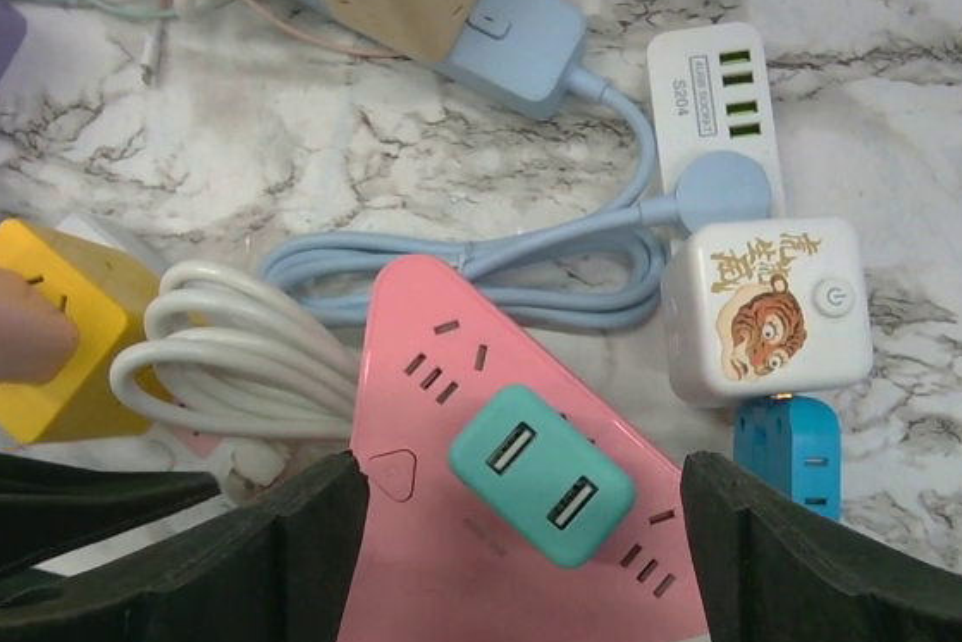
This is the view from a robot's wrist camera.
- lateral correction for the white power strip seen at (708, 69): Right by 73 mm.
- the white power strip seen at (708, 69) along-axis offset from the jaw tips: 197 mm.
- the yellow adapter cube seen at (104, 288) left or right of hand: Left.
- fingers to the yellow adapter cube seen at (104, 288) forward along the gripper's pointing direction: 96 mm.
